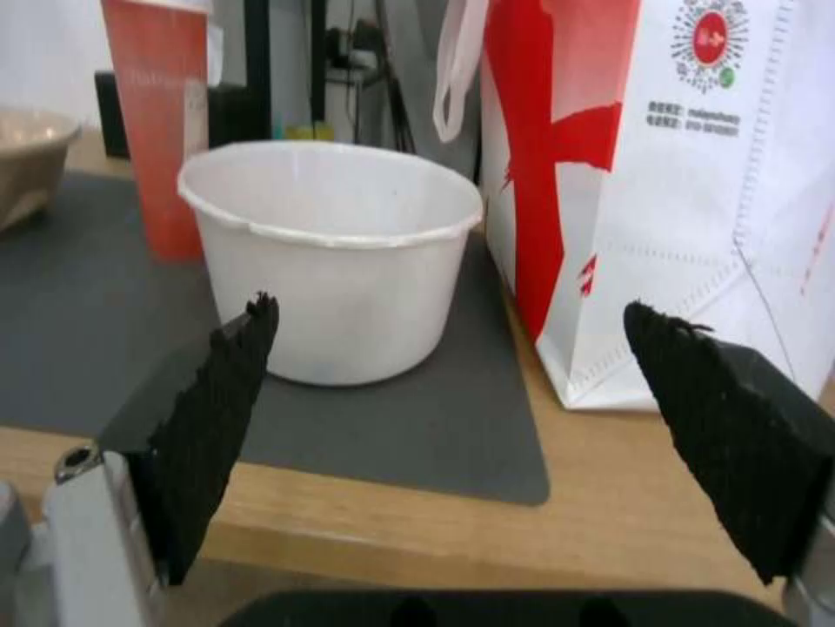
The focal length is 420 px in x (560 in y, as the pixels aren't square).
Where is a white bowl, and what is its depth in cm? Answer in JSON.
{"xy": [335, 257], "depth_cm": 24.1}
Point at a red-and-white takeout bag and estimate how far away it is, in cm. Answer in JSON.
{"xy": [660, 192], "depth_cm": 25.5}
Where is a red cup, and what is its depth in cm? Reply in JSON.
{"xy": [156, 123], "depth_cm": 36.4}
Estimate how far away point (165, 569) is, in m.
0.082
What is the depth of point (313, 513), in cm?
21.1
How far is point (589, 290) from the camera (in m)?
0.276
